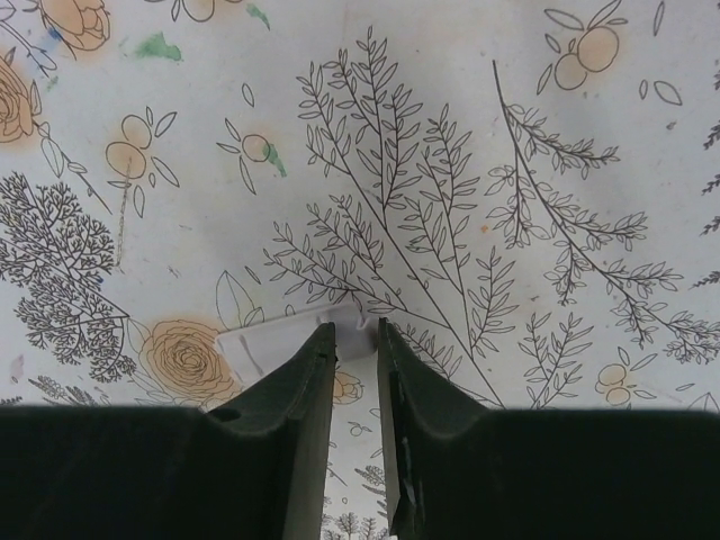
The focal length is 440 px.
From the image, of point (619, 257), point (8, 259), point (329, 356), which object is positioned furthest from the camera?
point (8, 259)

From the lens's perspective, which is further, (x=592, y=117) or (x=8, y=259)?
(x=8, y=259)

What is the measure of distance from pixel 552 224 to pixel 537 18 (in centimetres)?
5.5

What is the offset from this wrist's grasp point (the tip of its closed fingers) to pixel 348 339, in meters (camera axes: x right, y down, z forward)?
(-0.003, 0.004, 0.008)

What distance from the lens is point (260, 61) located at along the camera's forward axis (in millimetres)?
118

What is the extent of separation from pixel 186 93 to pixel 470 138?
81 mm

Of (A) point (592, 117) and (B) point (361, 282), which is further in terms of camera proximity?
(B) point (361, 282)

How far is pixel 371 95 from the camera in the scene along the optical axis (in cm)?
11.9

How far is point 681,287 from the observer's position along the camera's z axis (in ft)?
0.44

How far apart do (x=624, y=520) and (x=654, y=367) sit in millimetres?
146

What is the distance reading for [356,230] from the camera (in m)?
0.14

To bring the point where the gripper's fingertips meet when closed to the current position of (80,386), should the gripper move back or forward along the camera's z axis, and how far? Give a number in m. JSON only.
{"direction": "forward", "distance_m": 0.033}

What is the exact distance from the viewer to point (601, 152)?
120mm

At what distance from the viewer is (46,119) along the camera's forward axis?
0.13 m

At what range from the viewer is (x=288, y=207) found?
0.448ft

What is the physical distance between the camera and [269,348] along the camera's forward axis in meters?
0.16

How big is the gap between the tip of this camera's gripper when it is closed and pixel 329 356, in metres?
0.04

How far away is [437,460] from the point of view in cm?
4.7

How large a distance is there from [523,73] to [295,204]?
7.3 cm

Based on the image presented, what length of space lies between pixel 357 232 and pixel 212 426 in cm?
10.7

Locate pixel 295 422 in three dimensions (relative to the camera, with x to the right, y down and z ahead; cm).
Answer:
(-1.0, 2.3, 6.8)

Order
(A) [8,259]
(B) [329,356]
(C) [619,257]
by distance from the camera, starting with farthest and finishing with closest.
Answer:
(A) [8,259] → (C) [619,257] → (B) [329,356]

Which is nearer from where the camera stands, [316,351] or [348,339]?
[316,351]

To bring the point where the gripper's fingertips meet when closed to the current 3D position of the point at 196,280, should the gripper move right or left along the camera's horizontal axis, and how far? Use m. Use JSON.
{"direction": "left", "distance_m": 0.055}

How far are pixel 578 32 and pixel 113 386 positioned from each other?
0.662 ft

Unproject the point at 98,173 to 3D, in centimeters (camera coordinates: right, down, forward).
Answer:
(-8.2, -3.2, 13.8)

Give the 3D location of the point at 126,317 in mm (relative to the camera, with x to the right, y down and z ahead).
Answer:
(-87, 16, 163)
